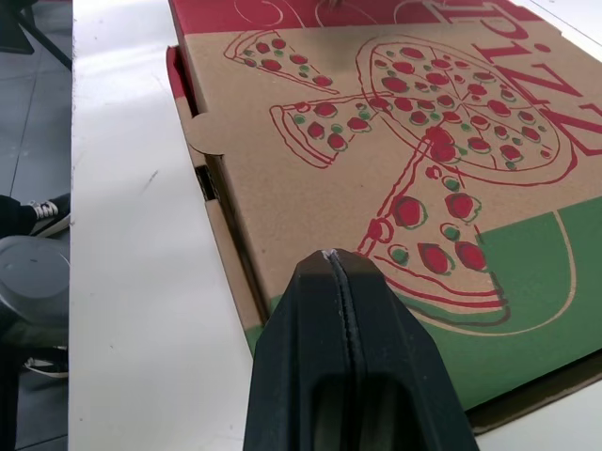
Prompt: How far would I have to move to get from the spot at pixel (213, 120) to the lid near (310, 211) in a straight line (mm)?
Response: ~51 mm

Prompt: I need to know if the lid near (310, 211) is closer than 50 mm to the camera.
Response: No.

Prompt: Which would the camera see as farther away: the spot at pixel (435, 361) or the spot at pixel (421, 163)?
Response: the spot at pixel (421, 163)

Prompt: If I'm looking through this camera, how far away is the spot at pixel (213, 120) (mm)?
Response: Somewhere near 132 mm.

